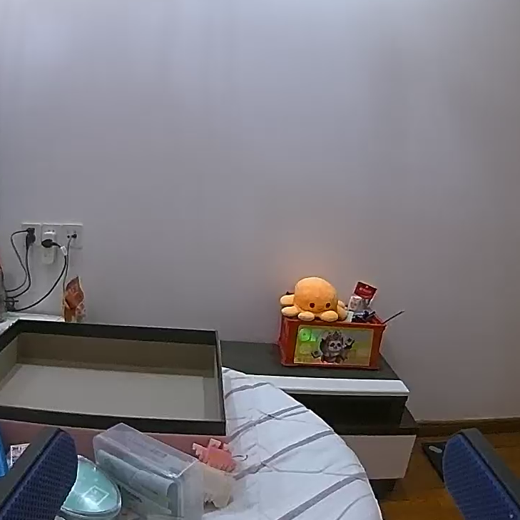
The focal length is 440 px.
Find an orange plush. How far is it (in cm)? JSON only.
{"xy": [310, 300], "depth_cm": 137.3}
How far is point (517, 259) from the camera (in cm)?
158.6
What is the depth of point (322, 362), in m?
1.415
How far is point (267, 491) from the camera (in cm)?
35.4
